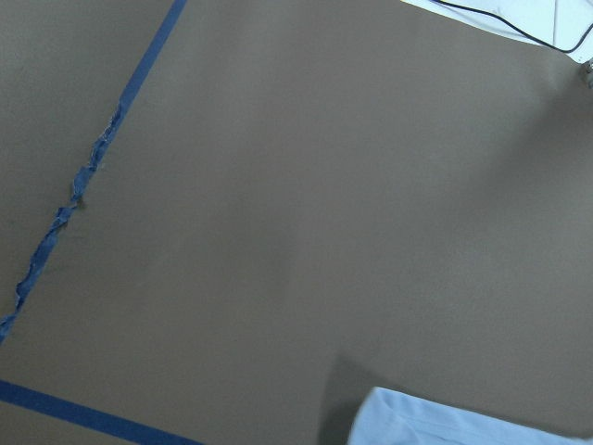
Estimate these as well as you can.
Query: In terms of distance from the camera, does the point at column 506, row 281 exceed the point at column 305, row 48?
Result: no
Query: How far is the point at column 391, row 96 from where the picture was taken (inches)? Digits only.
Result: 14.2
Query: Now find how far the point at column 506, row 281 is from the point at column 38, row 69. Give it in inches. Digits only.
Result: 15.0
Query: The point at column 380, row 28 or the point at column 38, row 69, farther from camera?
Result: point at column 380, row 28
Query: Can you tell how far the point at column 300, row 278 is from the camera (inches)? Digits only.
Result: 11.6
Query: Let me know the depth of the point at column 347, row 275. Give it in inches. Digits only.
Result: 11.8
